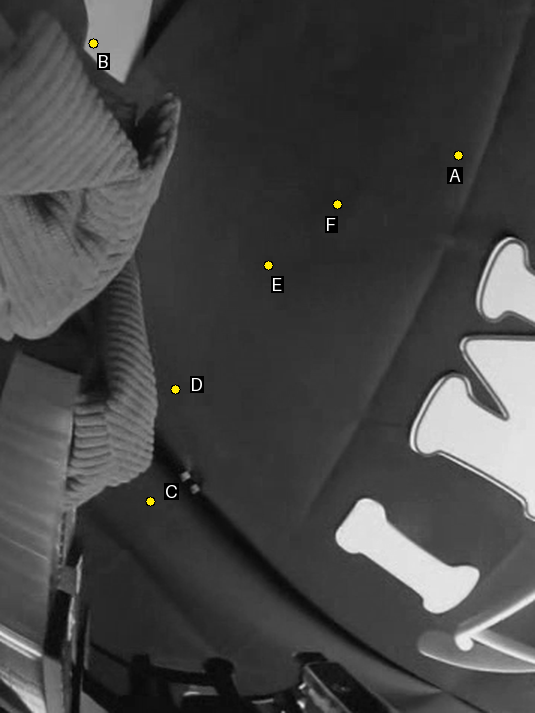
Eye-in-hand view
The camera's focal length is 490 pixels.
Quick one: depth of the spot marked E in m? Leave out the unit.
0.750
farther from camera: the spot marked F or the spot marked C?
spot marked C
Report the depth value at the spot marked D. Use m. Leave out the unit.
0.997
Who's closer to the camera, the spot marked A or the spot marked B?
spot marked A
